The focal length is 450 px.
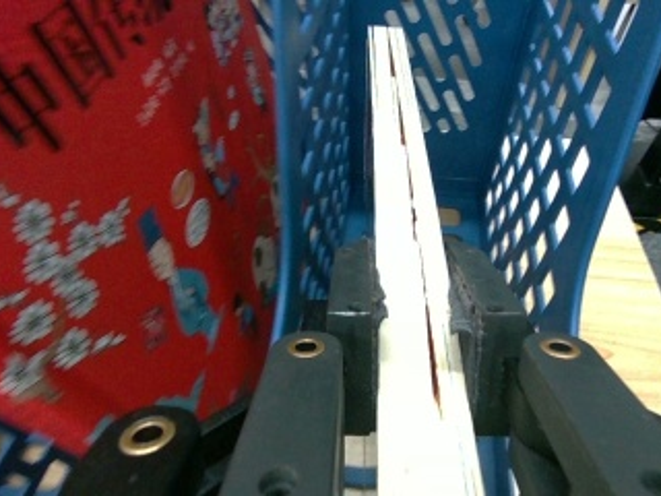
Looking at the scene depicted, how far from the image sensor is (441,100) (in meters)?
0.234

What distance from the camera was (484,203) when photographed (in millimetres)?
253

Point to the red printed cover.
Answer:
[85,207]

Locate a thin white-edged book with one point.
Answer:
[405,207]

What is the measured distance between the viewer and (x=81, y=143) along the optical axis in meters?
0.093

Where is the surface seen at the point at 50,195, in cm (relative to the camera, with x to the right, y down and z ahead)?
(-5.0, -1.0, 8.5)

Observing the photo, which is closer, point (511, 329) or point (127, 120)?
point (511, 329)

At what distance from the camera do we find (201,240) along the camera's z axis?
13.8 cm

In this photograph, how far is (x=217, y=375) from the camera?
0.143 metres

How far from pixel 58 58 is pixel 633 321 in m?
0.262

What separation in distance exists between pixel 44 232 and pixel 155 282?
34 millimetres

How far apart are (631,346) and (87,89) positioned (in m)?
0.249

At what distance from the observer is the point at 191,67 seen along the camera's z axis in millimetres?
138

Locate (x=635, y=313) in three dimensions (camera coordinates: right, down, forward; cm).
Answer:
(16.4, 3.5, 22.7)

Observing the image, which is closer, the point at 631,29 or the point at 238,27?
the point at 631,29

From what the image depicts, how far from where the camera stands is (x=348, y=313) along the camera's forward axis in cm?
7.5

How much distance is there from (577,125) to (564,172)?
0.60 inches

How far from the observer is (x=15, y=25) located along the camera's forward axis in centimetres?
8.0

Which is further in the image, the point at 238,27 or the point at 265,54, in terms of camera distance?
the point at 265,54
